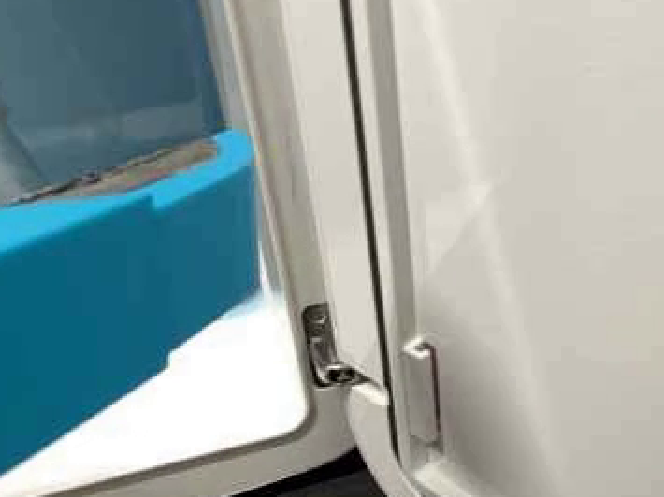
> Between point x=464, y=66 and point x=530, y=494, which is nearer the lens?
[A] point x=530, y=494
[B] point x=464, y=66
B
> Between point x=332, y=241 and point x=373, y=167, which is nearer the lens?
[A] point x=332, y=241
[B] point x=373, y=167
B
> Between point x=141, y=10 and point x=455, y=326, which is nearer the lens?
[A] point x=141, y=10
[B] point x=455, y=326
B
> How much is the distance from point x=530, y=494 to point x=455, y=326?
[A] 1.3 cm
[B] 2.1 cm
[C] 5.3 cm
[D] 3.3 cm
C
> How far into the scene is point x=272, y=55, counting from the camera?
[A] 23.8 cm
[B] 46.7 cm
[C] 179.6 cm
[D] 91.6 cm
A
